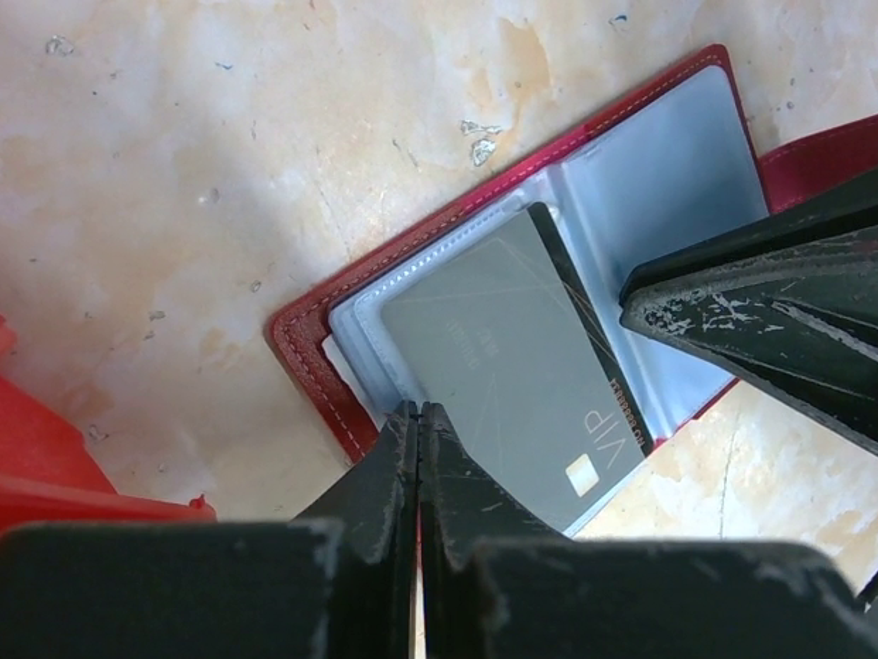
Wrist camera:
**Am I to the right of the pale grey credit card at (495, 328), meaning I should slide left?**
no

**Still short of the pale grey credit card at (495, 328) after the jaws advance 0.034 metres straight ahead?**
no

